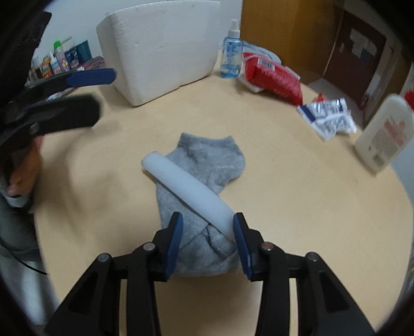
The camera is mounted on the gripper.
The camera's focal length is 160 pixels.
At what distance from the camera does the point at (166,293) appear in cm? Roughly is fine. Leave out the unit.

10

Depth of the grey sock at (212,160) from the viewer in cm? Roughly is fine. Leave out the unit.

16

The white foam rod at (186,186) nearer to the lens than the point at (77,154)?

yes

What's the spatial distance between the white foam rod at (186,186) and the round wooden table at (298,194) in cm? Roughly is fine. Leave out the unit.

11

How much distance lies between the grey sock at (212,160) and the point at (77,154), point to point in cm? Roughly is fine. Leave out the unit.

19

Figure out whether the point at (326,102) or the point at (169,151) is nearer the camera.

point at (169,151)

